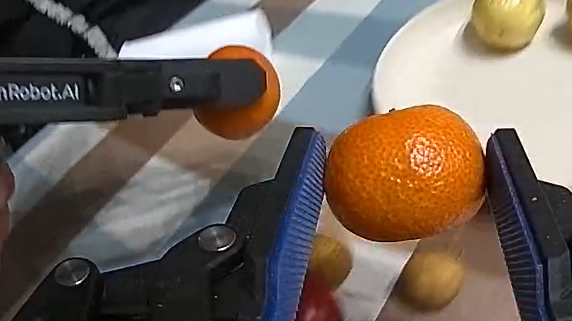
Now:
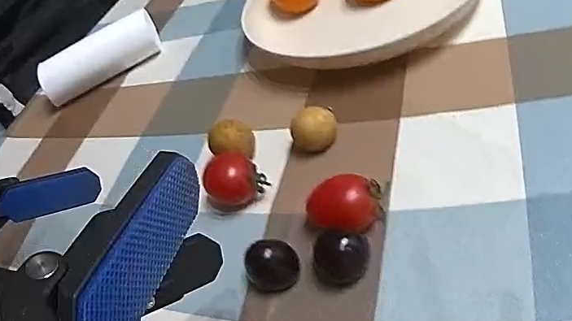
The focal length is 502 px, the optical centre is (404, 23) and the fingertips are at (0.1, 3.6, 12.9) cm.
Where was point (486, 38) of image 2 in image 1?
out of view
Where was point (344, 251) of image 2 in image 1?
out of view
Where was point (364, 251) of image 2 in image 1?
out of view
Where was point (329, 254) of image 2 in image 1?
out of view
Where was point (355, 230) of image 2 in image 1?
out of view
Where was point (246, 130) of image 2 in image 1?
[343, 250]
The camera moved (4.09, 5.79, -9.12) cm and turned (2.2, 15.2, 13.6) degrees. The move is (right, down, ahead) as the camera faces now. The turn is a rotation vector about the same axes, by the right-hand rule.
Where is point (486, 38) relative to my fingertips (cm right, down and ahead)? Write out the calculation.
Match in image 1: out of view, so can't triangulate
Estimated depth ≈ 34.2 cm
Right of the camera = (x - centre x) · depth / focal length = (486 - 404) · 34.2 / 502 = 5.6 cm
Down from the camera = (y - centre y) · depth / focal length = (38 - 23) · 34.2 / 502 = 1.0 cm
Offset = (right, down, depth) - fingertips = (5.6, 1.0, 34.2) - (0.1, 3.6, 12.9) = (5.5, -2.6, 21.3) cm
Between the fingers? no
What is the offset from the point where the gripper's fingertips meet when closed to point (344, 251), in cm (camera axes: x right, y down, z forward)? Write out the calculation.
Match in image 1: out of view, so can't triangulate
Estimated depth ≈ 19.9 cm
Right of the camera ≈ -2.6 cm
Down from the camera ≈ 9.8 cm
Offset = (right, down, depth) - fingertips = (-2.6, 9.8, 19.9) - (0.1, 3.6, 12.9) = (-2.7, 6.2, 7.0) cm
Between the fingers? no
